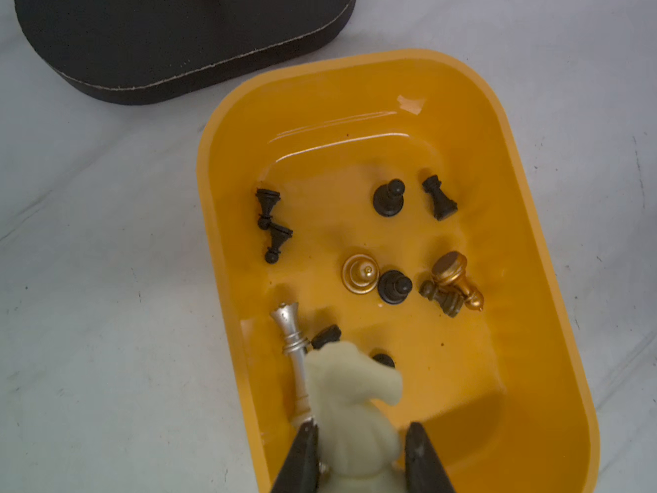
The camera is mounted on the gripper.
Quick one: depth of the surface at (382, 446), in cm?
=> about 8.0cm
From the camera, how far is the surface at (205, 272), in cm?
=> about 21.7cm
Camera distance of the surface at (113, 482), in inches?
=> about 7.9in
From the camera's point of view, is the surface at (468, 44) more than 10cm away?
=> yes
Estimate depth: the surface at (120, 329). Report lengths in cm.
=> about 21.0cm
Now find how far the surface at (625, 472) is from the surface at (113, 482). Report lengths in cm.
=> about 32.8cm
